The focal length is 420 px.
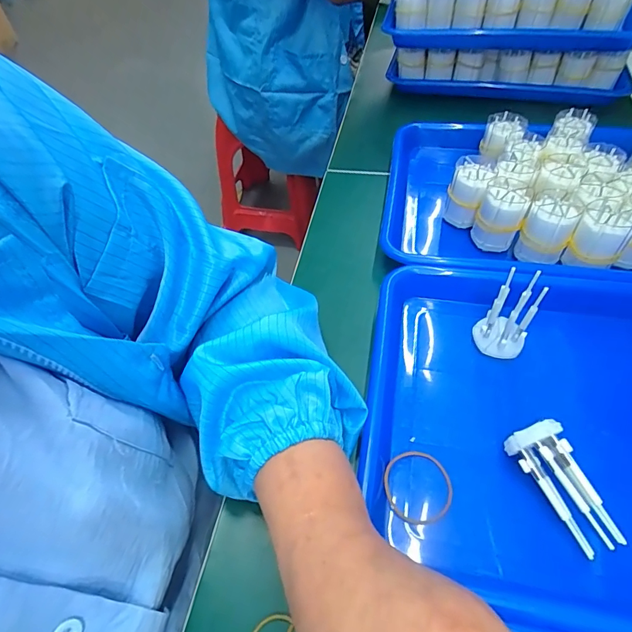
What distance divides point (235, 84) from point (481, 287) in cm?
102.8

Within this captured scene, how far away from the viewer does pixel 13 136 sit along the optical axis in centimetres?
17.3

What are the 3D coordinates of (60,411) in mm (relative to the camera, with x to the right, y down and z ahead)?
(-111, 41, 182)

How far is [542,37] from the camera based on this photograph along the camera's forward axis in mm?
532

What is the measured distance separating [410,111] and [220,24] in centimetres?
76.3

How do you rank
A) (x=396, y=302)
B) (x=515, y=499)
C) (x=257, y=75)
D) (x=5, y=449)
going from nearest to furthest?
(x=5, y=449) < (x=515, y=499) < (x=396, y=302) < (x=257, y=75)

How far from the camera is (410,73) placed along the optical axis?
616 millimetres

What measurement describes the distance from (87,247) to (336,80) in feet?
3.437

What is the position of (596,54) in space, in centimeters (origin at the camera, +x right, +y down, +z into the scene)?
(36.6, -34.3, 54.2)

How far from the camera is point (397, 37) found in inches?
22.02

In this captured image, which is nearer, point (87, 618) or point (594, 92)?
point (87, 618)

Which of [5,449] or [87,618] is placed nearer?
[5,449]

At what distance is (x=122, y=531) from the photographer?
7.98 inches

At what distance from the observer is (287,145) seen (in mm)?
1186

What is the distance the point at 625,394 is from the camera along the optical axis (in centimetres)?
36.7

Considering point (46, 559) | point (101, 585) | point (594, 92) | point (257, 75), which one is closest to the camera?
point (46, 559)

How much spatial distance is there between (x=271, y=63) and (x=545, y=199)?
0.953 metres

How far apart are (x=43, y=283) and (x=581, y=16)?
2.191 ft

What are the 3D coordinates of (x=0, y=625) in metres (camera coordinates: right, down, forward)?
(-0.128, 0.125, 0.173)

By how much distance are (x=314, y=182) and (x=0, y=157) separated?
56.83 inches

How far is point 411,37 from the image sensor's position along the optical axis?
548mm

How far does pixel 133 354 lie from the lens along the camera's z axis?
0.218m
